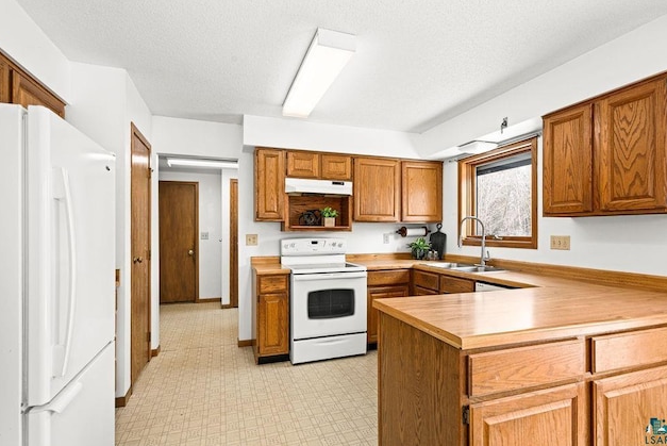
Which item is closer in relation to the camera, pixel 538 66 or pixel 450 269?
pixel 538 66

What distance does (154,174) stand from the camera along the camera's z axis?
136 inches

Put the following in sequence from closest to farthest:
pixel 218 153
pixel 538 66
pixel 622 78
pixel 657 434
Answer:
pixel 657 434, pixel 622 78, pixel 538 66, pixel 218 153

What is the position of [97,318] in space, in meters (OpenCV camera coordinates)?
(-1.08, 0.44, 1.51)

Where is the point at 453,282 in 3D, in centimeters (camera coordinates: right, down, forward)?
(107, 53, 295)

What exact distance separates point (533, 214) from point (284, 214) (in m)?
2.34

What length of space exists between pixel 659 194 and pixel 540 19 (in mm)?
1140

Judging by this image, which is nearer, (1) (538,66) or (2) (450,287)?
(1) (538,66)

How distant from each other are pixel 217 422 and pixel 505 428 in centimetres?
184

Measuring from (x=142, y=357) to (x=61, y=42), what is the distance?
250 centimetres

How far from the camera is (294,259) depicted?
12.0ft

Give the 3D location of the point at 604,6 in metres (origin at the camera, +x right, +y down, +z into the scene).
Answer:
(1.42, -1.13, 1.74)

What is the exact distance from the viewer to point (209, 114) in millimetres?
3384

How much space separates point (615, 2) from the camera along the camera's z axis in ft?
5.60

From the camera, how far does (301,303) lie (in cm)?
312

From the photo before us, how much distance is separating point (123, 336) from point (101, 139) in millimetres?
1437

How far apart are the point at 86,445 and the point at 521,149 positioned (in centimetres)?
365

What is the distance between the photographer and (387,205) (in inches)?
152

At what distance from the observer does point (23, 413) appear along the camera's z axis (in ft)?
3.60

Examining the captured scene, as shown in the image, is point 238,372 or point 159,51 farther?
point 238,372

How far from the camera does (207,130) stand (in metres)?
3.63

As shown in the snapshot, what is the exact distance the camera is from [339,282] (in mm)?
3240

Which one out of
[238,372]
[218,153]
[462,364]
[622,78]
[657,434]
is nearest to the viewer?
[462,364]
